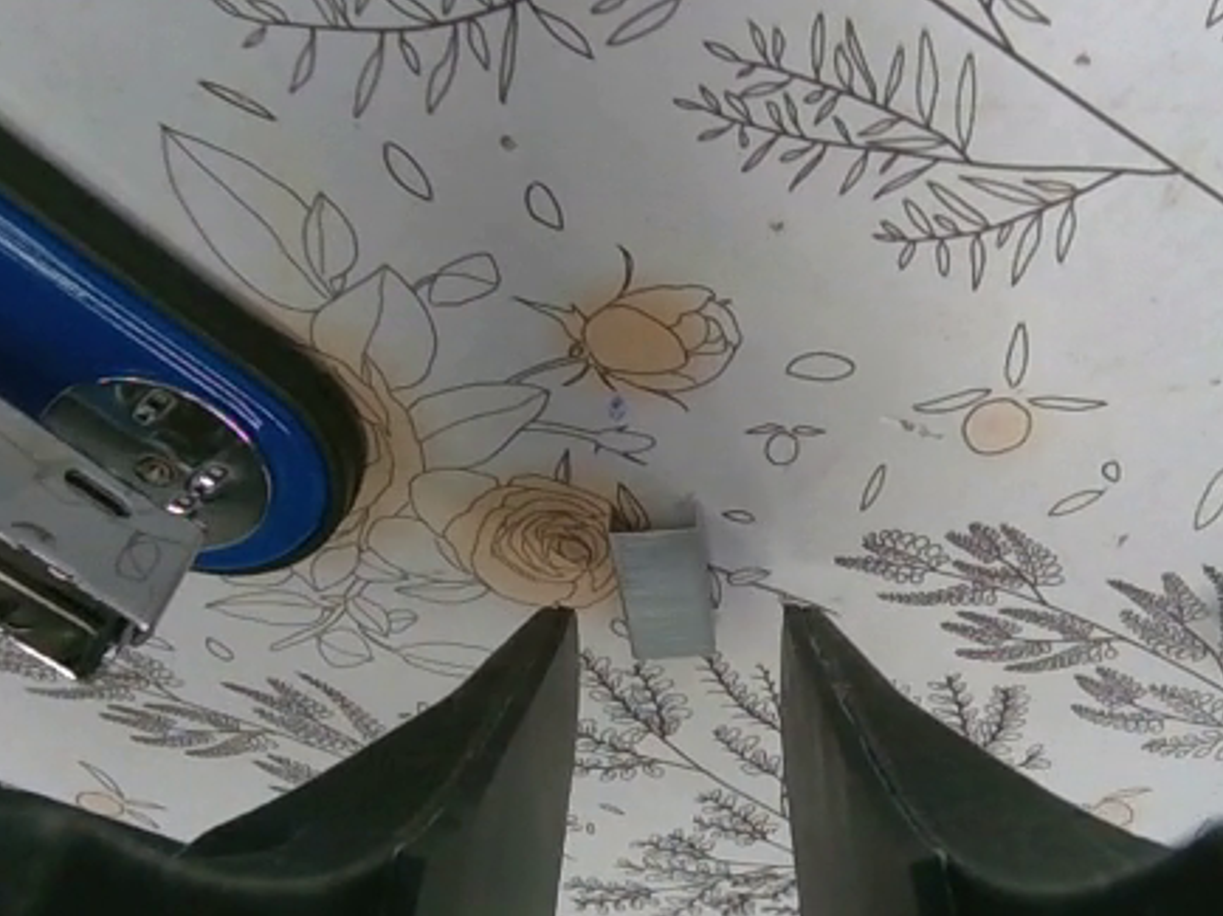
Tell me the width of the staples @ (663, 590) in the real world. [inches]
0.5 inches
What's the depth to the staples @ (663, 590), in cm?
16.0 centimeters
